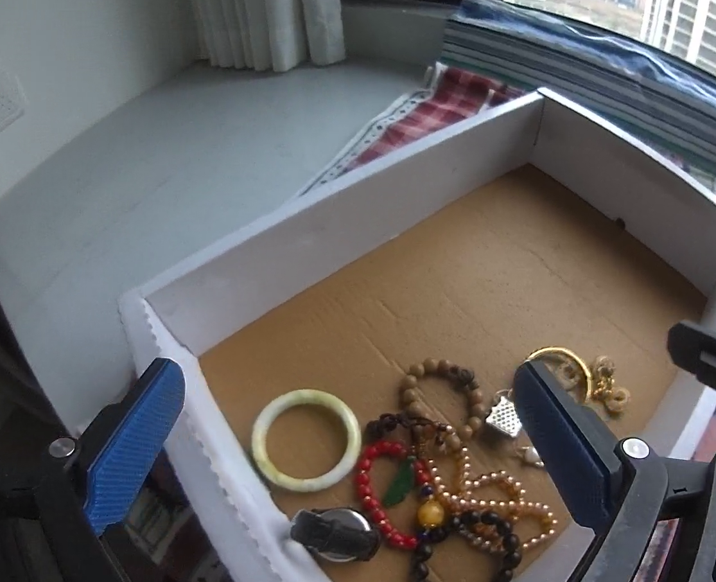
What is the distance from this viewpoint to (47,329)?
340 millimetres

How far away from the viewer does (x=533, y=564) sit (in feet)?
0.66

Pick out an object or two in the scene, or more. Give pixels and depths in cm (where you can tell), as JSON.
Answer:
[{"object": "white cardboard box", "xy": [401, 159], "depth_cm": 30.7}, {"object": "dark bead bracelet", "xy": [469, 561]}, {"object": "watch", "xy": [337, 532], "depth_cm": 17.7}, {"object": "tan wooden bead bracelet", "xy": [443, 390]}, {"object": "striped folded blanket", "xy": [639, 82], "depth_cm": 43.3}, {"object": "pale jade bangle", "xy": [306, 440]}]

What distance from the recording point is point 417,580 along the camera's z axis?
20.3 cm

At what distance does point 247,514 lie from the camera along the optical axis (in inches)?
6.44

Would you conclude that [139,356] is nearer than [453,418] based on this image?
Yes

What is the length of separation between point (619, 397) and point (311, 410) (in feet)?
0.81

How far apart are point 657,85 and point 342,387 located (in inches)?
24.43

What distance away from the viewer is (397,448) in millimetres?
259

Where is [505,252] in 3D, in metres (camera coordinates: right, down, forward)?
(0.143, -0.036, 0.367)

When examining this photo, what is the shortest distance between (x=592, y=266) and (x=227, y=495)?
369mm

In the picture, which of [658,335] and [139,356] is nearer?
[139,356]

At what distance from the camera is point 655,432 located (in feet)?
0.80

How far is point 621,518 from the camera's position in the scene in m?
0.05

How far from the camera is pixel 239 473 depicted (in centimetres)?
20.5

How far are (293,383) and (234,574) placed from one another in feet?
0.56

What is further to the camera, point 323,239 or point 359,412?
point 323,239

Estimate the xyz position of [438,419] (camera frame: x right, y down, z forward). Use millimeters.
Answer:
(58, 94, 276)
